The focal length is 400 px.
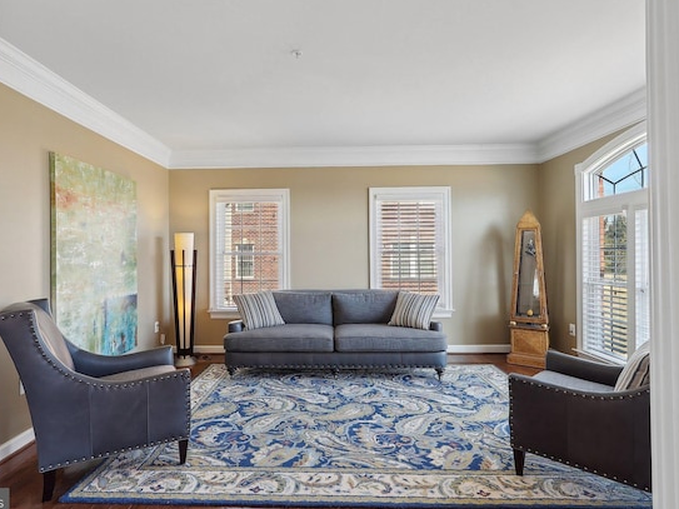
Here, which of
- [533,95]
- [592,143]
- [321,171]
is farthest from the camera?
[321,171]

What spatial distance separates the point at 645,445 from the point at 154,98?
4030 mm

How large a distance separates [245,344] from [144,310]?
1.42 m

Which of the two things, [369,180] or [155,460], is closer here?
[155,460]

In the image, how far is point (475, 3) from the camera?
2152 millimetres

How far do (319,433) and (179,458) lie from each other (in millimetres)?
955

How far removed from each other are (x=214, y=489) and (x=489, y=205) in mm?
4506

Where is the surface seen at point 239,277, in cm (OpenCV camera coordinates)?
(-135, 30, 528)

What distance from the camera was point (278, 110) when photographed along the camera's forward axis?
146 inches

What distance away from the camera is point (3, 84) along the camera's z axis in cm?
253

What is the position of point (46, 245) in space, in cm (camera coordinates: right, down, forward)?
(-223, -7, 292)

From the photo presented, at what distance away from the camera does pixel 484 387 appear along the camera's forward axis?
3.92m

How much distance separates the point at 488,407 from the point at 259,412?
1.92 meters

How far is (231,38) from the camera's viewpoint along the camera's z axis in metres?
2.42

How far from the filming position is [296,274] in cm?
526

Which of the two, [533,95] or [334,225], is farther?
[334,225]

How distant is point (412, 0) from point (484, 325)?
420 cm

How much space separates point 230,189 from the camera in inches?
206

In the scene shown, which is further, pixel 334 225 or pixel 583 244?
pixel 334 225

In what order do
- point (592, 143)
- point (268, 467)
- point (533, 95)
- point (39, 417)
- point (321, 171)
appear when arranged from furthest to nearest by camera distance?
point (321, 171) > point (592, 143) > point (533, 95) > point (268, 467) > point (39, 417)

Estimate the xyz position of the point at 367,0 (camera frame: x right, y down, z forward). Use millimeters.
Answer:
(144, -1354, 2102)

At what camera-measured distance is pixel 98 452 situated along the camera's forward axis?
7.07ft

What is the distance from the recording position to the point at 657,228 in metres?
0.85
